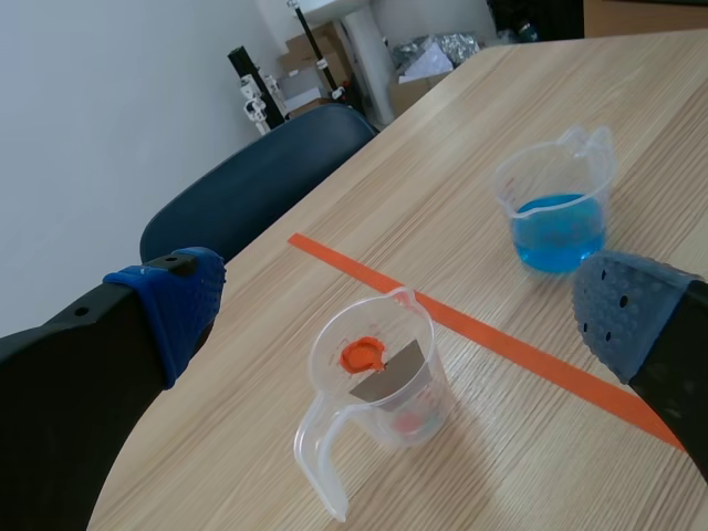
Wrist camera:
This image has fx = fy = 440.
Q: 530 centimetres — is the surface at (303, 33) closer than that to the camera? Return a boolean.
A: true
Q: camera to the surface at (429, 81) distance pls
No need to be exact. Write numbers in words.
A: two hundred thirteen centimetres
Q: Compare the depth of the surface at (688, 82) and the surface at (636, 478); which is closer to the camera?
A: the surface at (636, 478)
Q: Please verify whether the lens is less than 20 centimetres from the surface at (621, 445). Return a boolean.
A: false
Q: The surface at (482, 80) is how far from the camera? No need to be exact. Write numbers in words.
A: seventy-two centimetres
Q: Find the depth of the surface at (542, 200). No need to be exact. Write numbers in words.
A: forty-one centimetres
